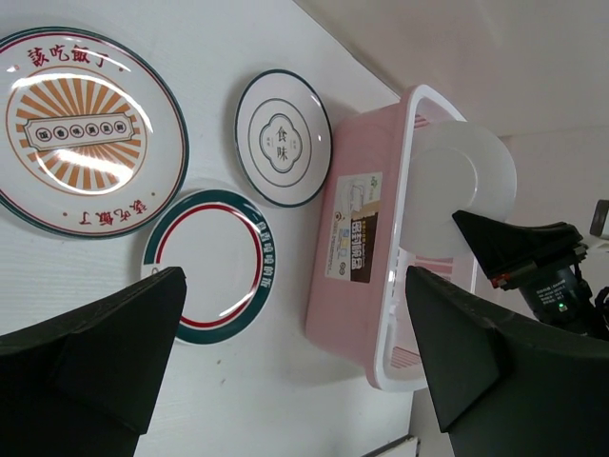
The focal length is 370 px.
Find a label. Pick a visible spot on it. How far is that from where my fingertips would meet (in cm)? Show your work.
Where the fingertips would meet: pixel (292, 274), depth ≈ 14.9 cm
Label: pixel (358, 190), depth ≈ 51.9 cm
Forward = object depth - fingertip depth = 51.9 - 14.9 = 37.0 cm
Right of the fingertips ≈ 7.7 cm
Down from the fingertips ≈ -7.6 cm
Distance = √(forward² + right² + down²) = √(37.0² + 7.7² + (-7.6)²) = 38.5 cm
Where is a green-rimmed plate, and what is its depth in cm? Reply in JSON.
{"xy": [214, 233], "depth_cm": 43.3}
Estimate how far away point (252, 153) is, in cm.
46.7
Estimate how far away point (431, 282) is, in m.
0.123
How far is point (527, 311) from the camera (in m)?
0.784
